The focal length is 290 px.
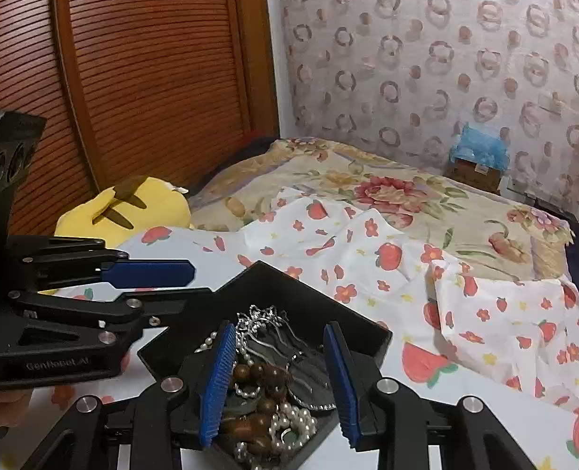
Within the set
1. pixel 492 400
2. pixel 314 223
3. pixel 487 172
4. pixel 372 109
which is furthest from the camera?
pixel 372 109

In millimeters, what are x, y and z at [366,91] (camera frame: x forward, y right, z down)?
(1756, 521, -981)

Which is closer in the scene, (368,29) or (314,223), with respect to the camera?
(314,223)

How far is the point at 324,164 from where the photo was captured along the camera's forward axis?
3.914ft

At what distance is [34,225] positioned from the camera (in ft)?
2.022

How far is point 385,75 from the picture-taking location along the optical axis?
63.60 inches

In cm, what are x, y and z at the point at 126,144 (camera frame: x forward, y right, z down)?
(79.4, -51.7, -30.2)

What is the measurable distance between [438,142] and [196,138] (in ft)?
4.867

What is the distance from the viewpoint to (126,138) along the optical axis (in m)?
0.788

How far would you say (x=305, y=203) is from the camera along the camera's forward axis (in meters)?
0.882

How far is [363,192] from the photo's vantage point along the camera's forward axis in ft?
3.420

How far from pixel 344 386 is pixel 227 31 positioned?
50.51 inches

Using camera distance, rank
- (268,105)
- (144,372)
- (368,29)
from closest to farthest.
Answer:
(144,372) → (368,29) → (268,105)

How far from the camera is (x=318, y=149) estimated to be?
1.272 metres

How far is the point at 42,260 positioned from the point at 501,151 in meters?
1.953

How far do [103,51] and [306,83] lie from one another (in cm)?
161.7

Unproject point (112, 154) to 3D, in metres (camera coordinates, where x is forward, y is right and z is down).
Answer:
(0.764, -0.547, -0.265)

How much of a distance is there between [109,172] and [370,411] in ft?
3.110

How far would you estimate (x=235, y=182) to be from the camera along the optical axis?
3.305 feet

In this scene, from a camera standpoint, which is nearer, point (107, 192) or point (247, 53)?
point (107, 192)

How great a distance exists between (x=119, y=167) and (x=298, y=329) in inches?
33.04

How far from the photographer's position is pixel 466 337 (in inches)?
17.80

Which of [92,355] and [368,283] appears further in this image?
[368,283]
